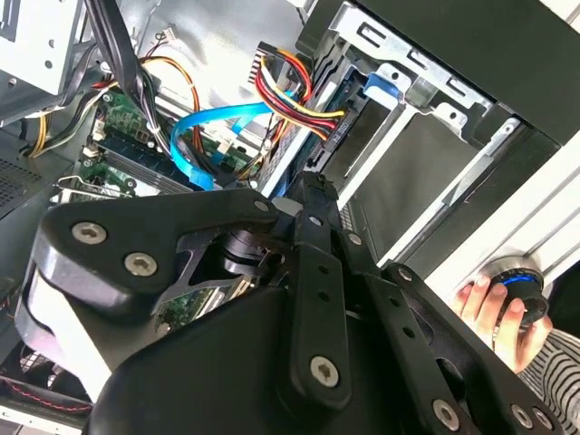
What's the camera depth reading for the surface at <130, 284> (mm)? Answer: The surface at <130, 284> sits about 65 millimetres away.
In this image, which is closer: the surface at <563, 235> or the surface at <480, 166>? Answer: I'd say the surface at <480, 166>.
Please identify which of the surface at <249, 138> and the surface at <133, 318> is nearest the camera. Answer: The surface at <133, 318> is closest.
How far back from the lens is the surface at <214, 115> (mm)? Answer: About 224 millimetres.
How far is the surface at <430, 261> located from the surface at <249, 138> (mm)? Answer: About 207 millimetres, straight-line.
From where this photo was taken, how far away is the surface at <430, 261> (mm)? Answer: 201 millimetres from the camera.
